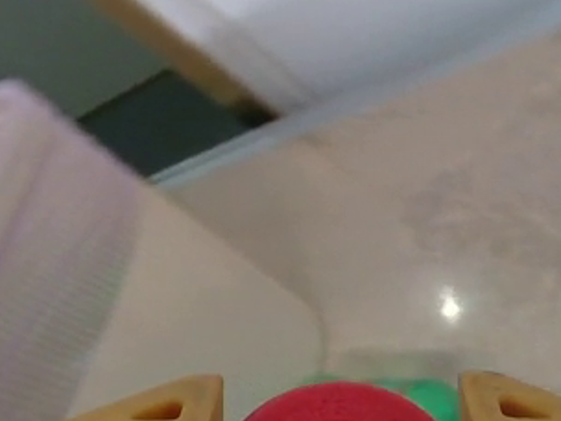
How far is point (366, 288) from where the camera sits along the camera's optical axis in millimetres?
601

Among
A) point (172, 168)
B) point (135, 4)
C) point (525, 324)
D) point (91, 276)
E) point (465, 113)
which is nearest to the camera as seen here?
point (91, 276)

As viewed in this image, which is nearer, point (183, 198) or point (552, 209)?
point (552, 209)

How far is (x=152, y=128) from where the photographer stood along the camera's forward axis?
3006mm

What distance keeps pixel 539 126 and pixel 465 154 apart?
6.7cm

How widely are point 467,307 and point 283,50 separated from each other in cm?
42.9

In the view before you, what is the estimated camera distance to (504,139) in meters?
0.57

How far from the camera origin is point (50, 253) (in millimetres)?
423

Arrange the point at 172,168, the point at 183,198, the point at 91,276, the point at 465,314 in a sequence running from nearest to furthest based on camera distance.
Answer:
1. the point at 91,276
2. the point at 465,314
3. the point at 183,198
4. the point at 172,168

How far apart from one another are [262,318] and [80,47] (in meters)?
2.72

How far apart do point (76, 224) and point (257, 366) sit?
0.564 ft

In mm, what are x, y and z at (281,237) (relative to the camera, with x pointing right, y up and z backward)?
(2, -25, -718)

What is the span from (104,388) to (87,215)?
0.334 ft

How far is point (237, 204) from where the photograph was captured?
80.9cm

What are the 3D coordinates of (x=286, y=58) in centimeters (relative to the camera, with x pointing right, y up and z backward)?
(0.8, 17.9, -84.6)

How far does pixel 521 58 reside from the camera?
600mm

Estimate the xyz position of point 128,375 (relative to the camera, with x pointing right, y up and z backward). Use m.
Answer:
(-0.090, -0.098, -0.453)

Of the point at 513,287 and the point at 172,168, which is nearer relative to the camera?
the point at 513,287

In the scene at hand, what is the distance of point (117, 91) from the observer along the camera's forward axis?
128.28 inches

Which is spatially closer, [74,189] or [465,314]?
[74,189]

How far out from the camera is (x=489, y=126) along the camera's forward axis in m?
0.59

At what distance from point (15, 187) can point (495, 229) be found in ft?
1.08

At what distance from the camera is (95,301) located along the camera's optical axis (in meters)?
0.44
